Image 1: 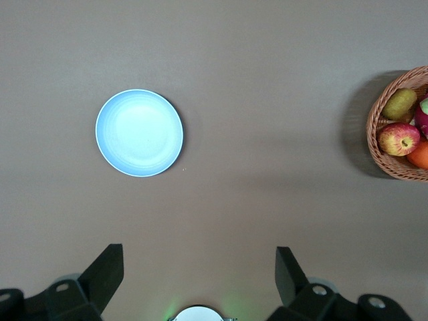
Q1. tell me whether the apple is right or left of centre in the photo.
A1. right

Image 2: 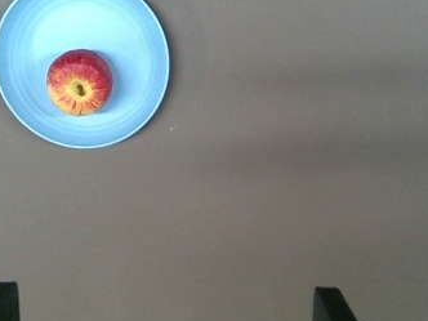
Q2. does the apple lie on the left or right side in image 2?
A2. left

